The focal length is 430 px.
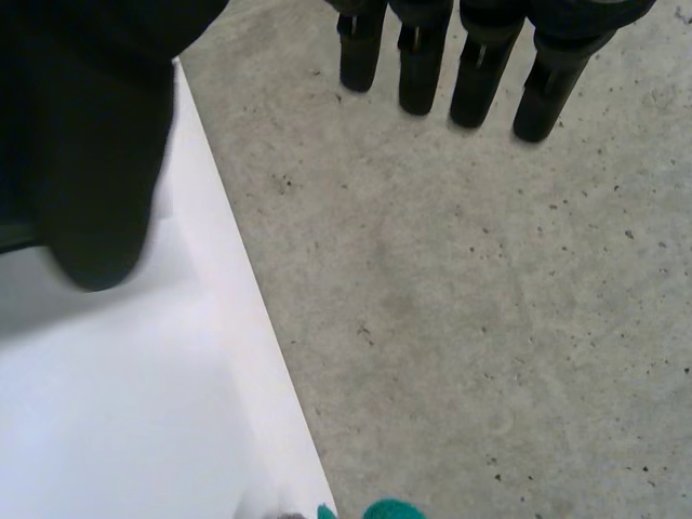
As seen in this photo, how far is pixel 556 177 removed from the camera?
0.50 meters

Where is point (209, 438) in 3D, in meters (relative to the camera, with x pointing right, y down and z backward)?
(-0.088, 0.120, -0.280)

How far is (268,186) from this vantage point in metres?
0.52

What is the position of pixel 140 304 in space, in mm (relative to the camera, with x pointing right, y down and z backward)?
(-120, 29, -252)

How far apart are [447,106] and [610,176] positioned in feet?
0.69

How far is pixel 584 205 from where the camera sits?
1.650 ft

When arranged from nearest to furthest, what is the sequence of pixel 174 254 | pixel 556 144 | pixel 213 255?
pixel 174 254, pixel 213 255, pixel 556 144

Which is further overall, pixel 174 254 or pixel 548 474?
pixel 548 474

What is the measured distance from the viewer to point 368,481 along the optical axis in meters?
0.54

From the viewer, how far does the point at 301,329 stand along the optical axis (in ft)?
1.75

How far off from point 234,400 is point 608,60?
543 millimetres

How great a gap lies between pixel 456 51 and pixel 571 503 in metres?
0.57

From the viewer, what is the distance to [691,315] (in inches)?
19.89

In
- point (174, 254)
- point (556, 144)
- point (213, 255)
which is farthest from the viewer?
point (556, 144)

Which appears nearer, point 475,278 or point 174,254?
point 174,254

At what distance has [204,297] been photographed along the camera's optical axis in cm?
34.9

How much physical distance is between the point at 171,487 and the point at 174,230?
0.606 feet

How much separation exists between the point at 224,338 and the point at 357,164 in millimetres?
263

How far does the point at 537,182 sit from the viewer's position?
50.4 centimetres

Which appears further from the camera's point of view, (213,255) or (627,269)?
(627,269)

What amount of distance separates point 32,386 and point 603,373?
572mm

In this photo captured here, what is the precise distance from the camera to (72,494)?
164 mm

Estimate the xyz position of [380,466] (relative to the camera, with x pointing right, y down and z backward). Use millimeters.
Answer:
(48, 269, -541)
